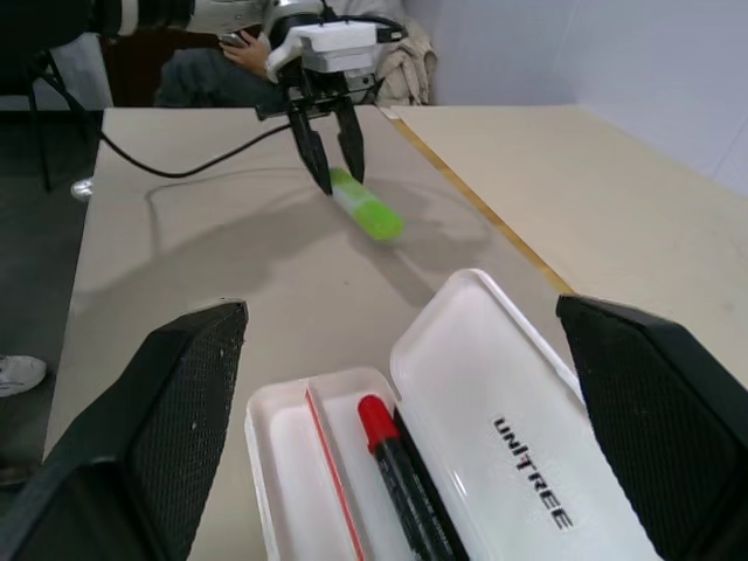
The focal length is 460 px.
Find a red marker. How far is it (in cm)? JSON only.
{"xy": [422, 526], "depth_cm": 22.5}
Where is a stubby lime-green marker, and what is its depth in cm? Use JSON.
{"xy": [372, 215], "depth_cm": 37.3}
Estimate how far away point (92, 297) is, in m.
0.337
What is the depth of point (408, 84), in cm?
126.5
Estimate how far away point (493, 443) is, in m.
0.222
